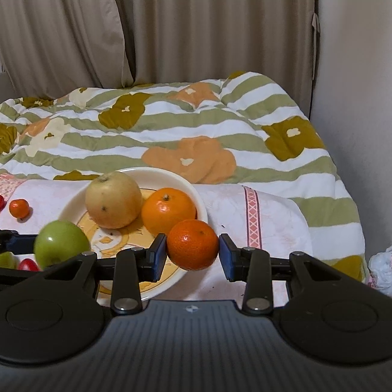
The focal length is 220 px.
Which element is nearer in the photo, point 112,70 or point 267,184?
point 267,184

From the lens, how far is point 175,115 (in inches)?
30.52

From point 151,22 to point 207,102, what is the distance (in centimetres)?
60.3

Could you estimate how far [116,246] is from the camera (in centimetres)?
25.9

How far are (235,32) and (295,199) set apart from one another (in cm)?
98.8

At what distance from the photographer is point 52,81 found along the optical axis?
1.215 meters

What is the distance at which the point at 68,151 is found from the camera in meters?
0.766

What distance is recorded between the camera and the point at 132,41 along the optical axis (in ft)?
3.196

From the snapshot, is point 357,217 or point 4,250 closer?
point 4,250

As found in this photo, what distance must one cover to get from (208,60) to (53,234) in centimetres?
123.8

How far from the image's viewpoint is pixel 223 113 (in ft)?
2.476

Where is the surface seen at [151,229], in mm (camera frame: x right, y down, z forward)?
(-49, 37, 247)

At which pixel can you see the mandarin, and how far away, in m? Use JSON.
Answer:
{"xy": [192, 244], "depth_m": 0.125}

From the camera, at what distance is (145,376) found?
3.4cm

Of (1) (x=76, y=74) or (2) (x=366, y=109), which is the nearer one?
(2) (x=366, y=109)

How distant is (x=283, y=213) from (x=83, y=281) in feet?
0.841

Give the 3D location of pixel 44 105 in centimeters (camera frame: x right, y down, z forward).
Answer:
(-107.1, -62.9, 122.4)

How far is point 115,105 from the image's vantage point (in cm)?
96.7
